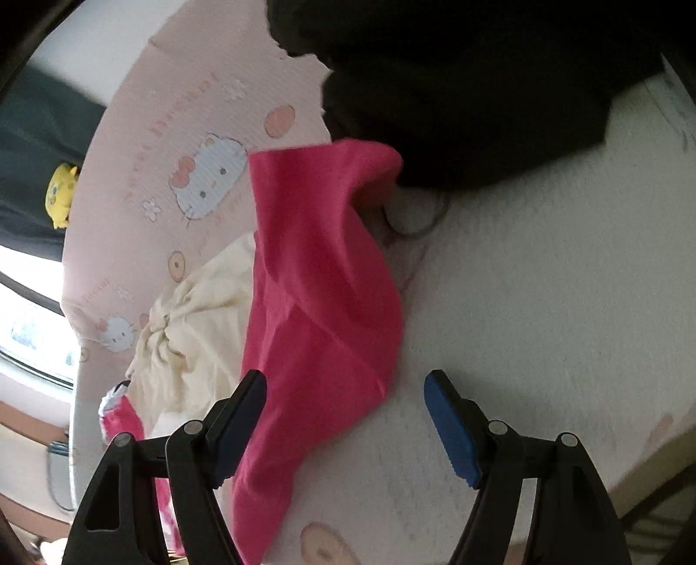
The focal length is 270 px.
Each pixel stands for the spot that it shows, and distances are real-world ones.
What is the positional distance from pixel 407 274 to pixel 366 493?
0.12m

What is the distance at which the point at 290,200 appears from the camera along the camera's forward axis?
0.12m

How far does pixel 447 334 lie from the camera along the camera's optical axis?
4.71 inches

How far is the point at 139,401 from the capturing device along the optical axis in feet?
1.12

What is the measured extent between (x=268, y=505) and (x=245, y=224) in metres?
0.36

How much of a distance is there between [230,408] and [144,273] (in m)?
0.62

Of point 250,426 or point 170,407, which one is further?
point 170,407

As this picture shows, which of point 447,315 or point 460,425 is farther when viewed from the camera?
point 447,315

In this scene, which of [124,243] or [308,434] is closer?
[308,434]

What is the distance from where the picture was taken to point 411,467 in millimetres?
105

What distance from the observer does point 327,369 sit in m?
0.14

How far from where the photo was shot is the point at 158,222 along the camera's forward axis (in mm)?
445

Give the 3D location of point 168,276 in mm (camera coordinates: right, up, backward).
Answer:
(-398, 41, -501)

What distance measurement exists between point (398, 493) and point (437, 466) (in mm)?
25

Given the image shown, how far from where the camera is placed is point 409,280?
14.3cm

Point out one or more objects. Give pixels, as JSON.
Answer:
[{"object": "pink sleeve", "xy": [313, 304]}]

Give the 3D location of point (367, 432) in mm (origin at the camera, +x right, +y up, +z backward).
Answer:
(11, -72, -126)

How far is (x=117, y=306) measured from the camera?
1.843ft
